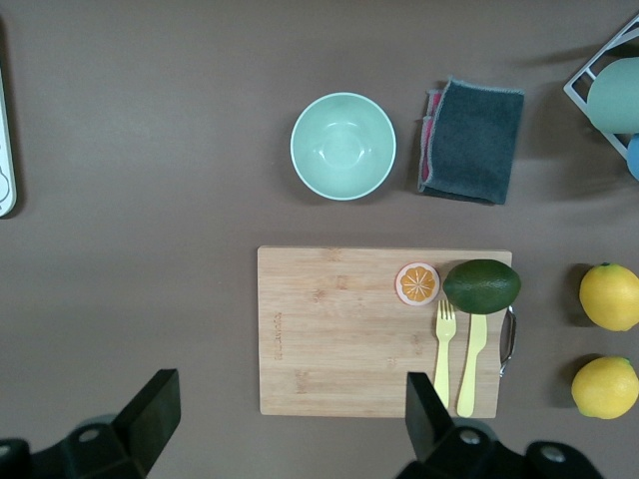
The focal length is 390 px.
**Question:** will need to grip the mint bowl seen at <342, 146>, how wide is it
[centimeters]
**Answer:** 12.1 cm

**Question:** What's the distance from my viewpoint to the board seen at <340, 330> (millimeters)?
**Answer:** 517 mm

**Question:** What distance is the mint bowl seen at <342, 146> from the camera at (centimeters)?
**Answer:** 47.8 cm

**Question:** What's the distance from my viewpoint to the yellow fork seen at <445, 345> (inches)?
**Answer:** 20.2 in

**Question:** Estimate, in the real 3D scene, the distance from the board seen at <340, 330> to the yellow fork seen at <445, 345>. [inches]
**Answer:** 5.6 in

